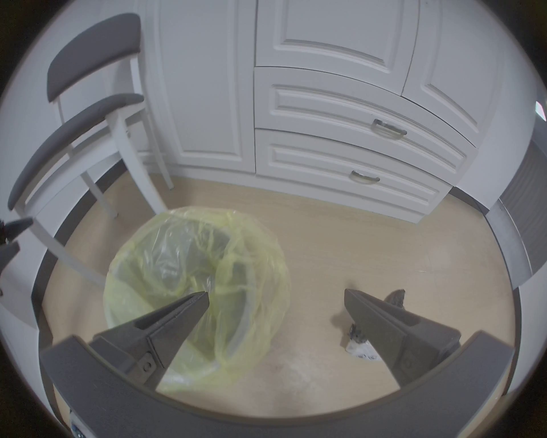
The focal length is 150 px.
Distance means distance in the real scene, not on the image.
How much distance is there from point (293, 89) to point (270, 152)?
0.216m

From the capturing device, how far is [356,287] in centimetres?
38.2

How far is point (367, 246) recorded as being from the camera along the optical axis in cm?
47.3

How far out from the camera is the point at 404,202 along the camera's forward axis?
0.478 m

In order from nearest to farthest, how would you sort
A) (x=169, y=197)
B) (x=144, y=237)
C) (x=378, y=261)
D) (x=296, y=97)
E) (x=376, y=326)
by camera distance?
(x=376, y=326) < (x=144, y=237) < (x=296, y=97) < (x=378, y=261) < (x=169, y=197)

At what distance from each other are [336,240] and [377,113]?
1.346 ft

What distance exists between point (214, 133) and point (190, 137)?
0.117 metres

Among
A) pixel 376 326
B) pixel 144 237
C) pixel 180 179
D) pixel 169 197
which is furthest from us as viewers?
pixel 180 179

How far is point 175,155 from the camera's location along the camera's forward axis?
56.7 centimetres

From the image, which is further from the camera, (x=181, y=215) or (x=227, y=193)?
(x=227, y=193)

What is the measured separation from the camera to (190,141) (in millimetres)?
499

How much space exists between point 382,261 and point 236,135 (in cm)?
66.5

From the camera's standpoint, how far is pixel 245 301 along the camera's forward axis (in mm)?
149

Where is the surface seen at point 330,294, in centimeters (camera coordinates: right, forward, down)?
(16.0, 37.2, 20.8)

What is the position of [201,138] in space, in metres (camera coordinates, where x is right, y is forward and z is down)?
(-0.271, 0.486, -0.306)

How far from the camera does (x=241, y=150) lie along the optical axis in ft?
1.633

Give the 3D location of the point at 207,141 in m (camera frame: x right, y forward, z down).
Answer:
(-0.245, 0.489, -0.295)

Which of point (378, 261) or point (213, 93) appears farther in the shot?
point (378, 261)

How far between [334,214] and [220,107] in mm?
559

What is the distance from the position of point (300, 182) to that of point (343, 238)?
0.262 metres

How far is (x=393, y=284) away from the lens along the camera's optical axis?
0.380 meters

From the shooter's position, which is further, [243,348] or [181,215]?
[181,215]

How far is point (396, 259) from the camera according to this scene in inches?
17.19
